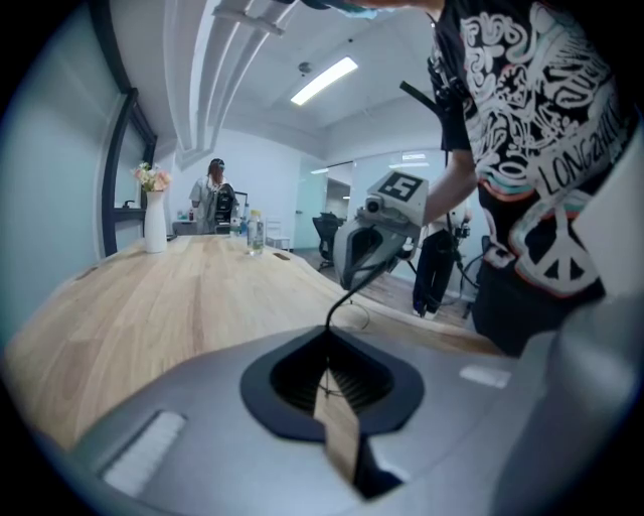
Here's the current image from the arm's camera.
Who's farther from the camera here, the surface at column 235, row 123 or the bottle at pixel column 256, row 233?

surface at column 235, row 123

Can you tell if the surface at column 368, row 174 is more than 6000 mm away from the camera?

No

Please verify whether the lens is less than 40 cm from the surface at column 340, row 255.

Yes

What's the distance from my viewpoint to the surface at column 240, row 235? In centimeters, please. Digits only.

99.3

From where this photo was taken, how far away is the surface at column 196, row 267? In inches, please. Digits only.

14.3

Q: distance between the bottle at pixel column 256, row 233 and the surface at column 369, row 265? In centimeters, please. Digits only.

50.8

